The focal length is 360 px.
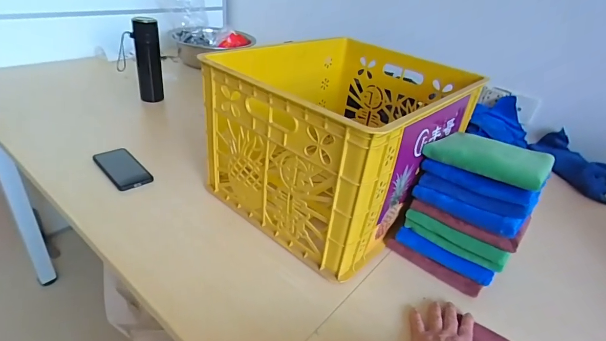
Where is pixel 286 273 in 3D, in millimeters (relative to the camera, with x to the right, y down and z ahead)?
(-28, 175, 604)

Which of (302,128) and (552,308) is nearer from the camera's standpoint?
(302,128)

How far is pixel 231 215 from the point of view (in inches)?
28.46

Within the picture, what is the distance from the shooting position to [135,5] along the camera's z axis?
1.57 meters

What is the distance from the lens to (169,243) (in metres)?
0.64

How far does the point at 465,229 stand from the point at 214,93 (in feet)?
1.66

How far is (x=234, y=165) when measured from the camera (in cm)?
69.3

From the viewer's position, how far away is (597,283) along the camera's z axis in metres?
0.67

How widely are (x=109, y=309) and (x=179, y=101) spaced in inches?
29.75

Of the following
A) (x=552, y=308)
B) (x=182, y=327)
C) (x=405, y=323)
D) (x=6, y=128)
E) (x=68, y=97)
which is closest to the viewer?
(x=182, y=327)

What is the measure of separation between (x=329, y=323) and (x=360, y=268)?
130 millimetres

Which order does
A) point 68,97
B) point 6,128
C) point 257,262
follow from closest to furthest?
point 257,262 < point 6,128 < point 68,97

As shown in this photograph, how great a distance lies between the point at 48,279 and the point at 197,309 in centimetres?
136.7

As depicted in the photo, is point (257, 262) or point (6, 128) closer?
point (257, 262)

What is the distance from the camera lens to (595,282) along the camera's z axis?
0.67 metres

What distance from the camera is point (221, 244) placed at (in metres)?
0.65

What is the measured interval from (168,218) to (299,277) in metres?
0.29

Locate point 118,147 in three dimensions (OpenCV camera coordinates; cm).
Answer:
(-46.7, -5.7, 90.0)

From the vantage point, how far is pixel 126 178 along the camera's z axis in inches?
31.42

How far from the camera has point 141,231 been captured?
0.66 meters

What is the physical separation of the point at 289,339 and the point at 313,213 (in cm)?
19.0

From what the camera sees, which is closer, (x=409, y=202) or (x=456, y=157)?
(x=456, y=157)

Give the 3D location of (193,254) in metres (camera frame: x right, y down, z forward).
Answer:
(-0.190, 0.146, 0.621)
